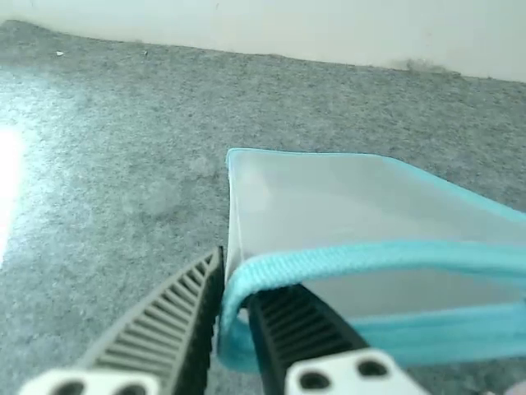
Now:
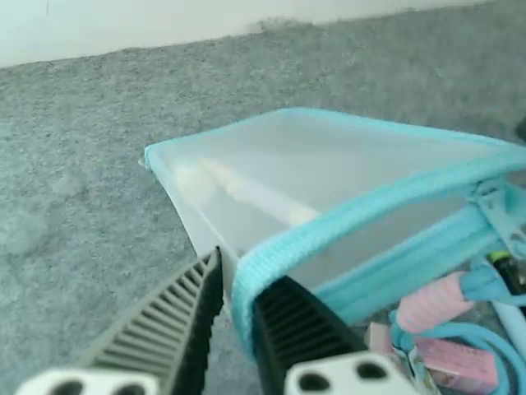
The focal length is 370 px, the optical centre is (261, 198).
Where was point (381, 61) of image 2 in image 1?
out of view
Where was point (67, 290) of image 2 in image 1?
[188, 262]
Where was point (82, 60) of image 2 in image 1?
[230, 55]
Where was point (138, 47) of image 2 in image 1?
[283, 55]
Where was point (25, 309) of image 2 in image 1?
[149, 267]
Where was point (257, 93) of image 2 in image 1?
[392, 127]
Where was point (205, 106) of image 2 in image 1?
[339, 126]
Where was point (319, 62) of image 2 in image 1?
[461, 113]
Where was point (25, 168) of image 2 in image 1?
[166, 139]
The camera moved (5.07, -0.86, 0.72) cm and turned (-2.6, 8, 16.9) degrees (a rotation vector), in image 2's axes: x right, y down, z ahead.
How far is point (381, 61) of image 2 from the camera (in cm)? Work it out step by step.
Same point in image 1: out of view, so can't triangulate
Depth: about 36.9 cm
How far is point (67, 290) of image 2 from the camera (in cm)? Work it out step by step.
Same point in image 1: (188, 262)
Lens distortion: small
Without the rotation = (188, 262) rotated by (2.6, -8, -16.9) degrees = (154, 274)
Parallax in x = 154 - 67 = 87 px
Pixels from centre = 154 - 261 = -107 px
Depth = (focal length * move right - pixels from centre * move ahead) / parallax = (370 * 5.07 - (-107) * 0.72) / 87 = (1875.9 - (-77.04)) / 87 = 1952.94 / 87 = 22.4 cm
